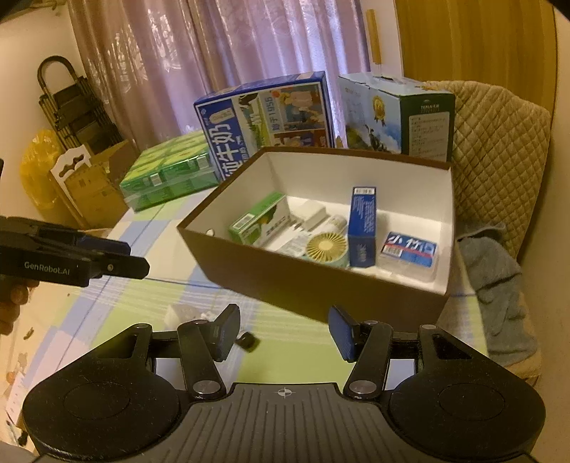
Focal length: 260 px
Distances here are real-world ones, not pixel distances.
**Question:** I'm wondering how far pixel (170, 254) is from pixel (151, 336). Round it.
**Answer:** roughly 0.46 meters

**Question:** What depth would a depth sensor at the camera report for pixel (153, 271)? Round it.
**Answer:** roughly 0.48 meters

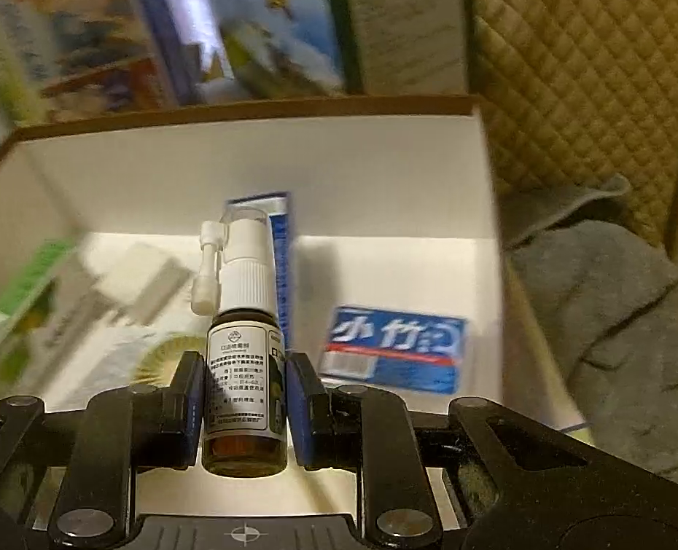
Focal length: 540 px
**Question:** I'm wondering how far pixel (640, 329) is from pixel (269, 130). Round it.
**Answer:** roughly 0.49 meters

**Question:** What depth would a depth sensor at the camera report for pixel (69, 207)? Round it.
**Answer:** roughly 0.41 meters

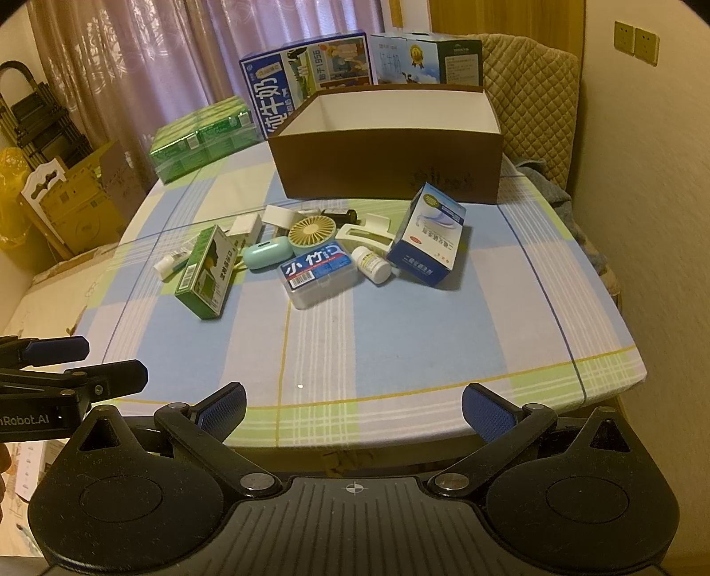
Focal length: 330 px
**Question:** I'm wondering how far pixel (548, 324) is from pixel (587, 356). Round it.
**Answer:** roughly 0.06 meters

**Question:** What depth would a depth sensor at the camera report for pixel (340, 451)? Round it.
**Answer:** roughly 0.28 meters

